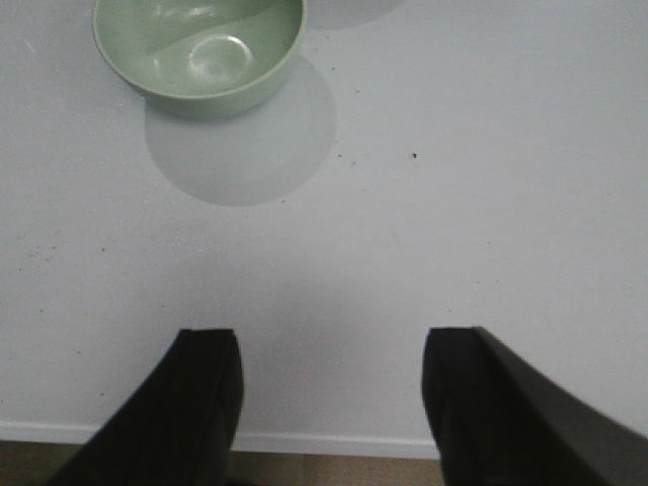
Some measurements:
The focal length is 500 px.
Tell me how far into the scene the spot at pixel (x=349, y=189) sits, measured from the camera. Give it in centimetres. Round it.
34 cm.
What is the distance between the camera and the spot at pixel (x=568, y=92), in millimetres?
373 mm.
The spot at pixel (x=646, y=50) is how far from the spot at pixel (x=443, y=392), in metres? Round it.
0.41 m.
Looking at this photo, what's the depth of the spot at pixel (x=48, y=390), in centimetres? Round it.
30 cm.
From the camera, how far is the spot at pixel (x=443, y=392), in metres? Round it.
0.09 m.
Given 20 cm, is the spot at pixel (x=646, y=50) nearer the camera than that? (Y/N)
N.
